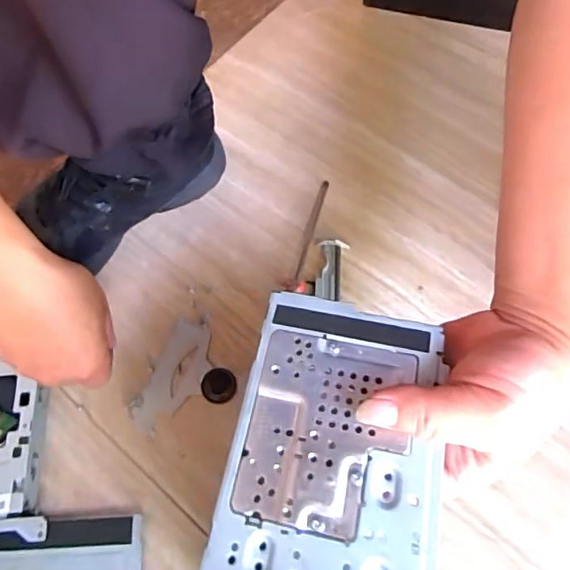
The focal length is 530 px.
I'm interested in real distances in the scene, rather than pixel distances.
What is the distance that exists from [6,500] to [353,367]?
0.301m

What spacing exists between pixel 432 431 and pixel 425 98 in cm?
42.3

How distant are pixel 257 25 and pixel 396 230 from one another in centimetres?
32.2

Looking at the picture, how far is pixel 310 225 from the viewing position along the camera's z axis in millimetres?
514

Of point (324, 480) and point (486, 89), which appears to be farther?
point (486, 89)

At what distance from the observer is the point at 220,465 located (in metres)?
0.447

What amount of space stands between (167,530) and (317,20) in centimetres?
56.7

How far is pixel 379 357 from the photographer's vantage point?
0.943 ft

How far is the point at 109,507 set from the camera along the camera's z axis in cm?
43.8

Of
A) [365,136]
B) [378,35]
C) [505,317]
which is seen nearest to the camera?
[505,317]

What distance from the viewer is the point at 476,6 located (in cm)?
59.7

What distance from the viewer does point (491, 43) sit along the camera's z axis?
1.937 feet

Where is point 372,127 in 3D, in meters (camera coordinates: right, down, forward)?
(0.094, -0.170, 0.556)

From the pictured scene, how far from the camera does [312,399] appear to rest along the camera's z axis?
0.276m

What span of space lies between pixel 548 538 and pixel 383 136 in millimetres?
383

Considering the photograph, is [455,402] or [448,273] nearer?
[455,402]

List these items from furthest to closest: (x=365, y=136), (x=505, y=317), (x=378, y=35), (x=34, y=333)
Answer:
(x=378, y=35)
(x=365, y=136)
(x=34, y=333)
(x=505, y=317)

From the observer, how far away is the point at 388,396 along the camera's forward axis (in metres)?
0.257

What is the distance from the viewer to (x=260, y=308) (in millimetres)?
491

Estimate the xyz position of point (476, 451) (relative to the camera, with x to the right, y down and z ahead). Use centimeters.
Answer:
(9.1, 7.8, 26.0)

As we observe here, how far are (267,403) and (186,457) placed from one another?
0.203 metres

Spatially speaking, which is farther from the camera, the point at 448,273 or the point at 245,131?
the point at 245,131

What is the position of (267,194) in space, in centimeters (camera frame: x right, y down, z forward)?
(-1.8, -9.4, 53.7)
